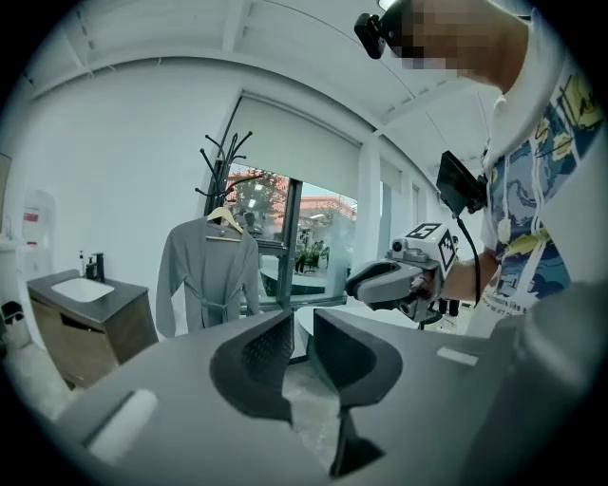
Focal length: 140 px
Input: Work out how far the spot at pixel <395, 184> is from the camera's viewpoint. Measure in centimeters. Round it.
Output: Its depth is about 199 cm.
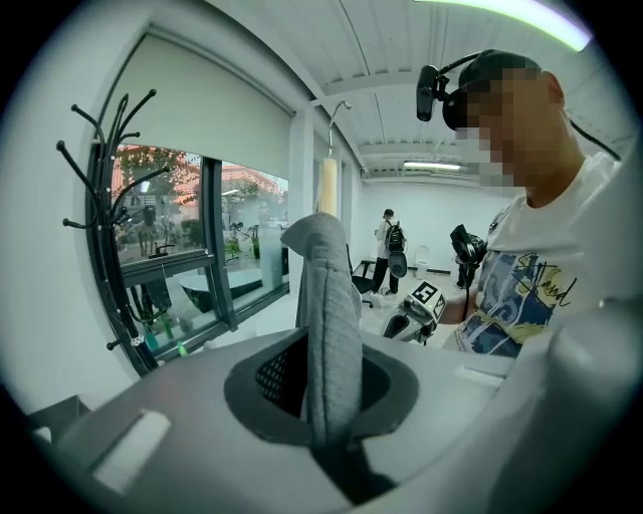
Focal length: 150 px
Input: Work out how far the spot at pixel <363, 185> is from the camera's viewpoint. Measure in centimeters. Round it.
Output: Its depth is about 391 cm.
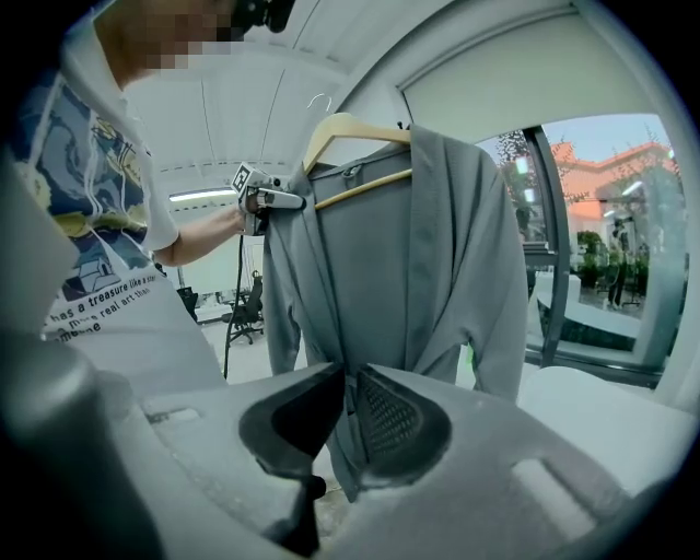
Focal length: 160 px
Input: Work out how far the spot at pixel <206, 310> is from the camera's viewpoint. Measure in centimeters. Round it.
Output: Its depth is about 297 cm.
